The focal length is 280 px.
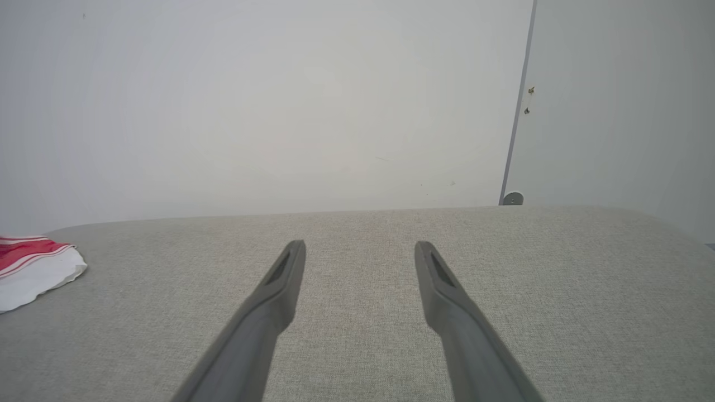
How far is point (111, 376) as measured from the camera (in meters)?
0.216

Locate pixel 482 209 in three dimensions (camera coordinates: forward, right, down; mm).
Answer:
(401, 181, 13)

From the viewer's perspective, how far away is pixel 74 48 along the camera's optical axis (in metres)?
0.515

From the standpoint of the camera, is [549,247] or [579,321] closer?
[579,321]

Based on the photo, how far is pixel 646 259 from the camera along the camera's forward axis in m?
0.281

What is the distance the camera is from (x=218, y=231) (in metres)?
0.404

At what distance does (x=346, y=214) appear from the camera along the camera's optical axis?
420 millimetres

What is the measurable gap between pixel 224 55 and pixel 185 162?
0.245 m

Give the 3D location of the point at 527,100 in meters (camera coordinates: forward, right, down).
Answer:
(0.524, 0.325, -0.190)

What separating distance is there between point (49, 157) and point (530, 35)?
1.046 m

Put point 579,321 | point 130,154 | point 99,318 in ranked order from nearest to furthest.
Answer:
point 579,321
point 99,318
point 130,154

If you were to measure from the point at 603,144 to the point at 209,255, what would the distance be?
2.415ft

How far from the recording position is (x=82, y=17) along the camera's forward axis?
0.492m

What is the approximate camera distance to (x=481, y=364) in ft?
0.204

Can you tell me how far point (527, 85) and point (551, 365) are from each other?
492 mm

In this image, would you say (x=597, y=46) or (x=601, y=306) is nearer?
(x=601, y=306)

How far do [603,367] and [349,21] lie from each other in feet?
1.790

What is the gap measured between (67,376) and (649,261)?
1.829 feet

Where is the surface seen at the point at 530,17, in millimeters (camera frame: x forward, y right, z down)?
(453, 291, -308)

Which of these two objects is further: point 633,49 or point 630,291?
point 633,49

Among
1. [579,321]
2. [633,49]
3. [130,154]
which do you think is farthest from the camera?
[130,154]

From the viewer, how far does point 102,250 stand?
394mm

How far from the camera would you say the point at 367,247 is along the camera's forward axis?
1.087ft
